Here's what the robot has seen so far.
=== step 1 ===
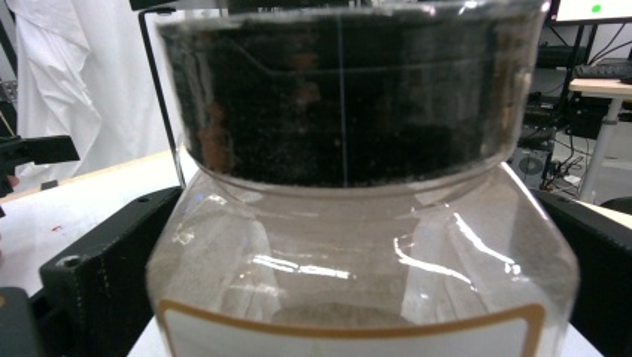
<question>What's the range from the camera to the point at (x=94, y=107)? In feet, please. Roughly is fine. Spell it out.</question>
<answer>Five feet.</answer>
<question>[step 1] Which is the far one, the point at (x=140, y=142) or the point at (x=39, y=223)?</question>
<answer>The point at (x=140, y=142).</answer>
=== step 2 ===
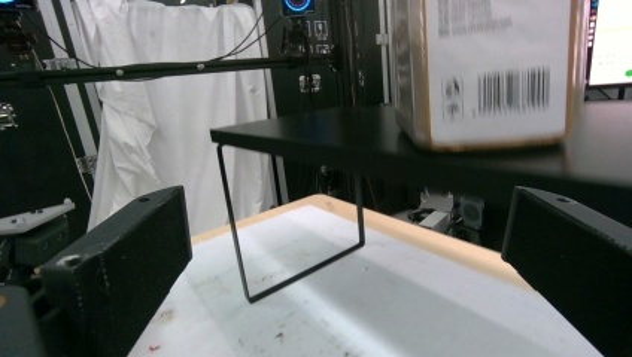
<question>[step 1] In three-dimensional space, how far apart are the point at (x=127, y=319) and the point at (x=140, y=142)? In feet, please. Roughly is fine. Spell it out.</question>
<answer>Six feet.</answer>
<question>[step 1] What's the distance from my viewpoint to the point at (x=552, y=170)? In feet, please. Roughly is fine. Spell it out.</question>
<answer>Six feet.</answer>
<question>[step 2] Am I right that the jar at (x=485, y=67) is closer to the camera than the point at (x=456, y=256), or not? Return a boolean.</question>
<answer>True</answer>
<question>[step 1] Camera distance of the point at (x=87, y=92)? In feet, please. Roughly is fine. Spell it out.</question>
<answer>Five feet.</answer>
